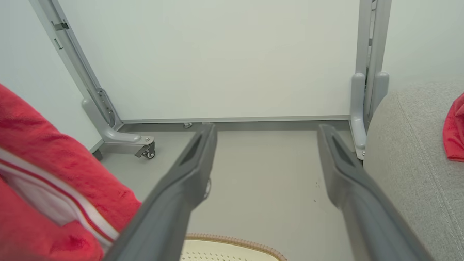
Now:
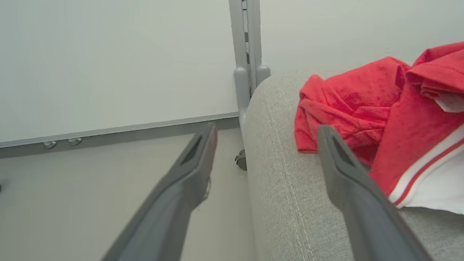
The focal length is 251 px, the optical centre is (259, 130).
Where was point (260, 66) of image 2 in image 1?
[380, 73]
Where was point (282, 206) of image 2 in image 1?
[430, 203]
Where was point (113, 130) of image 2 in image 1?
[236, 121]
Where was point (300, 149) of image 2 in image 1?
[450, 157]
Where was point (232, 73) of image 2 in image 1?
[349, 78]
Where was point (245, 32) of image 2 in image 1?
[369, 38]
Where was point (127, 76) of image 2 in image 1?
[256, 76]
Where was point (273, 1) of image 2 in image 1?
[404, 11]
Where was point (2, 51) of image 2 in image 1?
[168, 52]
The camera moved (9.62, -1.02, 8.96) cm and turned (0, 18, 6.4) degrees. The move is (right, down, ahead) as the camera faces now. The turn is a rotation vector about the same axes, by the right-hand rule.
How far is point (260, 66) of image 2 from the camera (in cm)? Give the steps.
In image 1: (380, 73)
Lens distortion: small
Corrected for the turn = (380, 73) rotated by (0, -18, -6.4) degrees = (287, 70)
Shift in x = 287 - 260 = 27 px
Pixels from centre = 287 - 259 = 28 px
Depth = (focal length * move right - pixels from centre * move ahead) / shift = (251 * 9.62 - 28 * 8.96) / 27 = (2414.62 - 250.88) / 27 = 2163.74 / 27 = 80.1 cm
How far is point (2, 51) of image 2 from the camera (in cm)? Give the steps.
In image 1: (168, 52)
Lens distortion: too large to triangulate
Depth ≈ 64.8 cm
